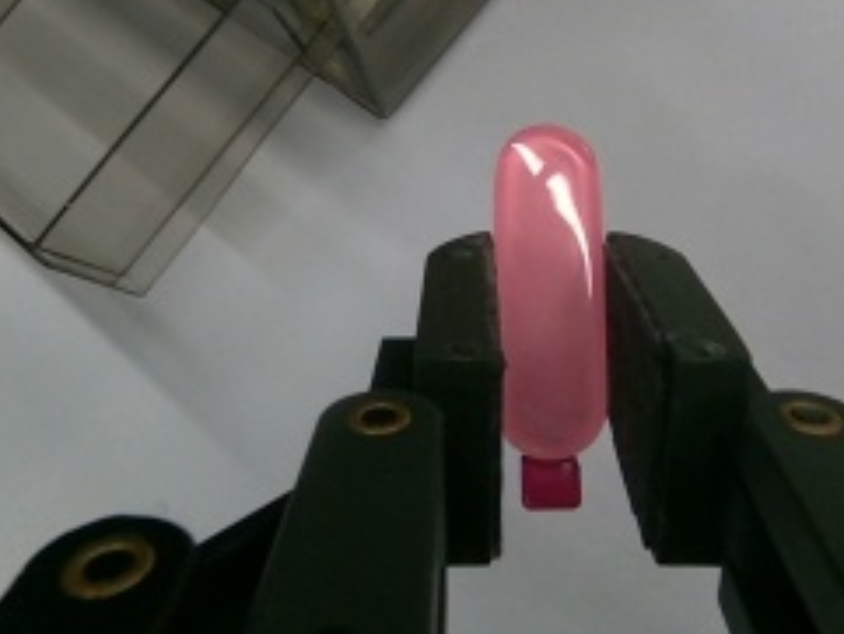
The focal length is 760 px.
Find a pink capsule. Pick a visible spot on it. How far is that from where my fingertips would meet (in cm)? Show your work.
Where the fingertips would meet: at (549, 303), depth ≈ 11.2 cm
Pink capsule: at (548, 197), depth ≈ 8.9 cm
Forward = object depth − fingertip depth = 8.9 − 11.2 = -2.3 cm
Right of the fingertips ≈ -0.2 cm
Down from the fingertips ≈ -1.4 cm
Distance = √(forward² + right² + down²) = √((-2.3)² + (-0.2)² + (-1.4)²) = 2.7 cm
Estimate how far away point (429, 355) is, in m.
0.075
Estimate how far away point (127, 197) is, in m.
0.148
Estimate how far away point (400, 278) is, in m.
0.190
